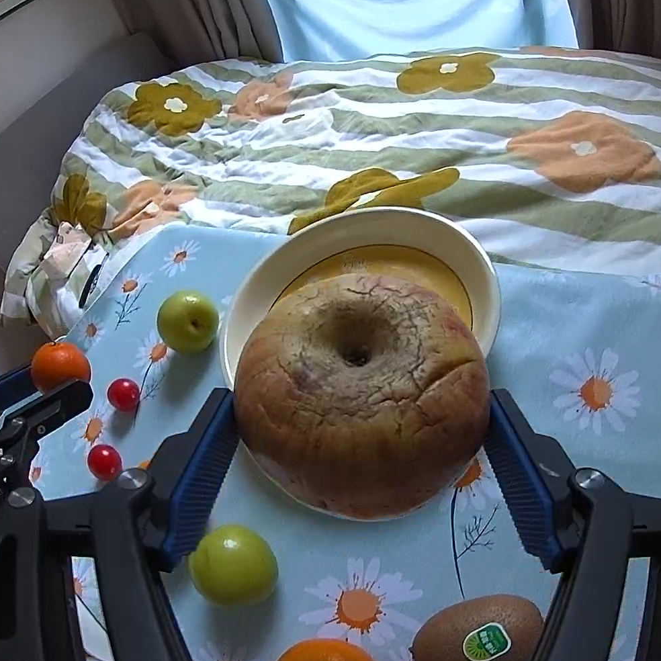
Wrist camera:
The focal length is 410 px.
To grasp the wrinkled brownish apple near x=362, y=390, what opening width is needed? Approximately 6.4 centimetres.
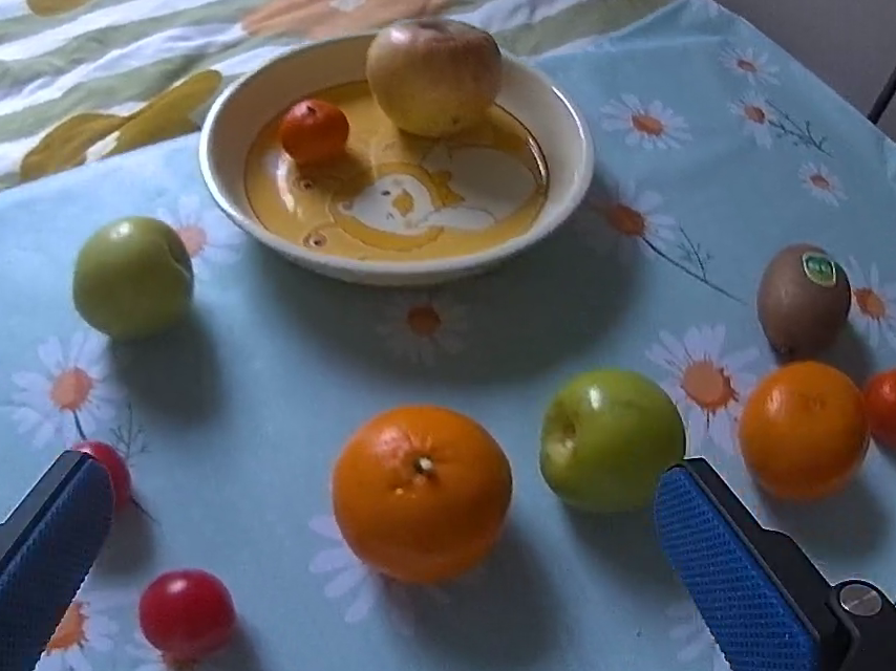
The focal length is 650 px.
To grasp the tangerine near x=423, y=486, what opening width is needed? Approximately 5.8 centimetres.
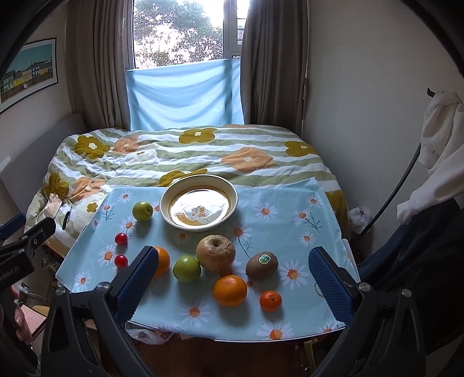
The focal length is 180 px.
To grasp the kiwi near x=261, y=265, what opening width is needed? Approximately 6.3 centimetres.
